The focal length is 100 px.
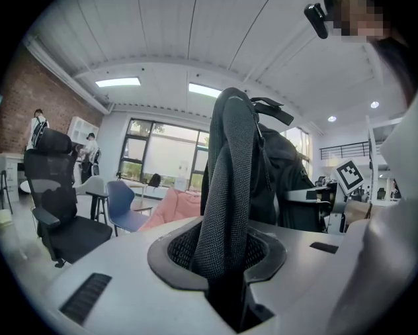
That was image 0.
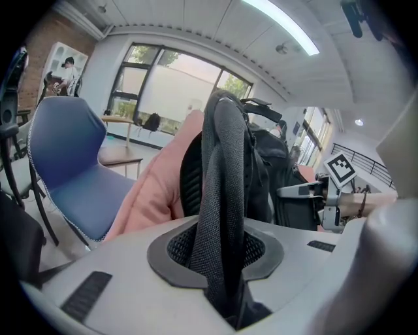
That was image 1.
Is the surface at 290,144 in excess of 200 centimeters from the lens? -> yes
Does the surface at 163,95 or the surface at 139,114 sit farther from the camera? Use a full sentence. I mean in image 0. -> Between the surface at 163,95 and the surface at 139,114, the more distant from the lens is the surface at 139,114.
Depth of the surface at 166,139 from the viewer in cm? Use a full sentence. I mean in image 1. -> The surface at 166,139 has a depth from the camera of 217 centimeters.
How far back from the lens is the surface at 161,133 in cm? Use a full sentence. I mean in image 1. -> Seen from the camera, the surface at 161,133 lies at a depth of 213 centimeters.
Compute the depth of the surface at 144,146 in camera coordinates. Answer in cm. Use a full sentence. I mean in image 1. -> The camera sees the surface at 144,146 at a depth of 209 centimeters.
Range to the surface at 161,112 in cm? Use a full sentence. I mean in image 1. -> From the look of it, the surface at 161,112 is 216 centimeters from the camera.
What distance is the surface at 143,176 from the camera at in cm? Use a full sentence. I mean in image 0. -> The surface at 143,176 lies at roughly 310 centimeters from the camera.
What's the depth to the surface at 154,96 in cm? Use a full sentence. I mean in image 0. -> The distance from the camera to the surface at 154,96 comes out to 226 centimeters.
